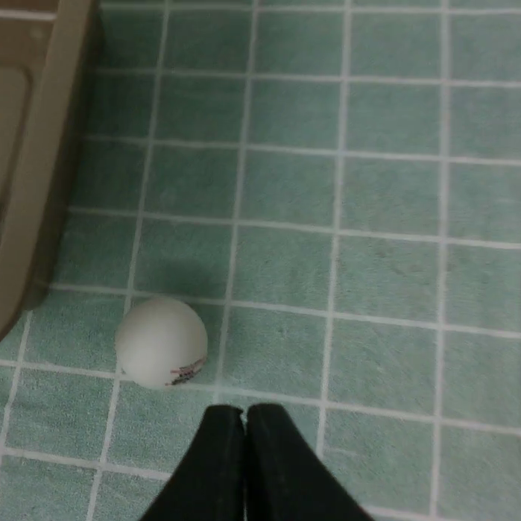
Would a 0.028 meters slot accommodate the ball widthwise? True or false?
false

The ball is how far from the camera?
Relative to the camera, the ball sits at a depth of 0.282 meters.

